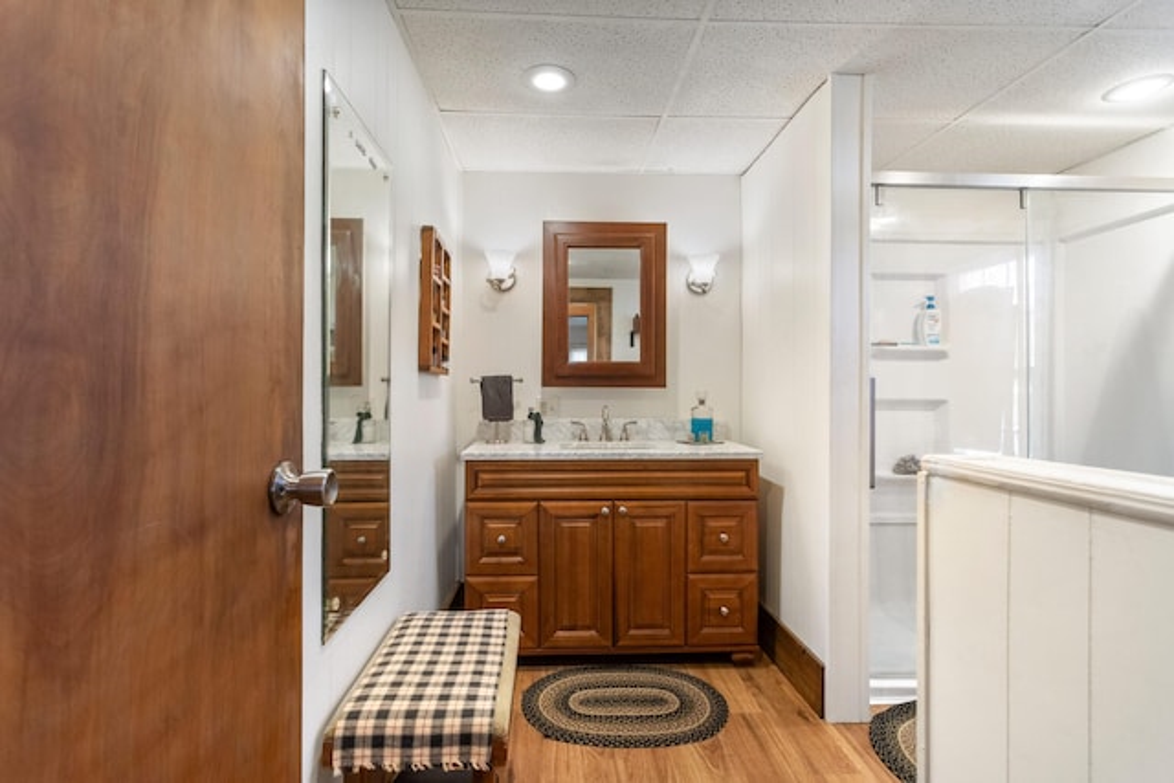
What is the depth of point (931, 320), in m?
2.500
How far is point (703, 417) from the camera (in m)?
2.844
